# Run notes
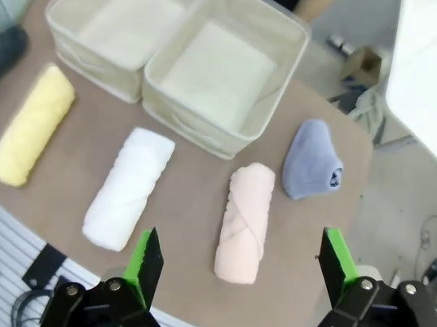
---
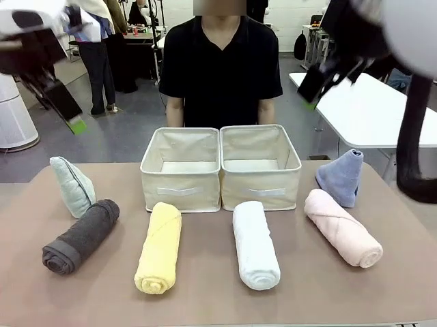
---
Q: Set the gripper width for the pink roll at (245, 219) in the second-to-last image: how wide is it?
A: 8.4 centimetres.
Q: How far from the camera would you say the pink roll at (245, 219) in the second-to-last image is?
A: 52.6 centimetres.
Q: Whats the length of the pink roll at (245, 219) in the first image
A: 22.8 centimetres.
